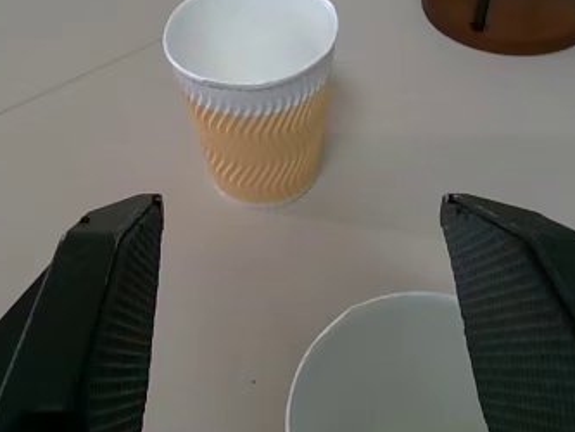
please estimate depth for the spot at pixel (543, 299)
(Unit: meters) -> Estimated at 0.074 m.
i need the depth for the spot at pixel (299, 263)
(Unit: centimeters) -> Approximately 31.4 cm.
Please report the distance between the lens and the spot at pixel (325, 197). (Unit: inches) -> It's about 13.2 in away.
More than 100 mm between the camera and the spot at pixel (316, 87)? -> Yes
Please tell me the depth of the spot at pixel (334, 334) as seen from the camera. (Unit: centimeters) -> It's roughly 19.1 cm from the lens.
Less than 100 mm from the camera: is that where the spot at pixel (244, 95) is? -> No
